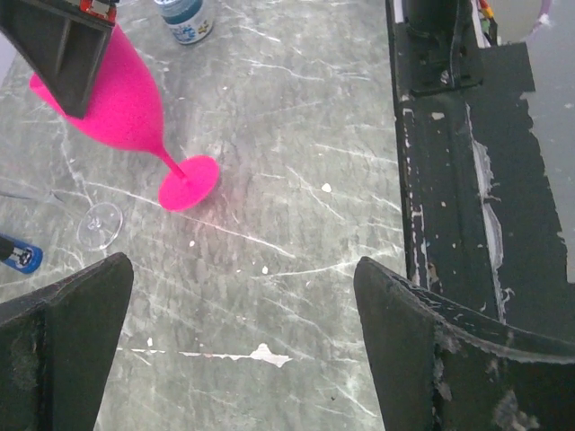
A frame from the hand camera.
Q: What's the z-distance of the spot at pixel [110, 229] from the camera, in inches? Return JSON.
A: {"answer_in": 18.4}
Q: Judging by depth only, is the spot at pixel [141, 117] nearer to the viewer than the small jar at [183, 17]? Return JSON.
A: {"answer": true}
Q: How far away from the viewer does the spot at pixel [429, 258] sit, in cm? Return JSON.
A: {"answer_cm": 35.1}
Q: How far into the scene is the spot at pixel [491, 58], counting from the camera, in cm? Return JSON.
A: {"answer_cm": 41.4}
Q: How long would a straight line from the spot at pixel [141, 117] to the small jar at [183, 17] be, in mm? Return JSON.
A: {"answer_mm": 308}
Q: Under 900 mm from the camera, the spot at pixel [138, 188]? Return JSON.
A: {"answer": true}
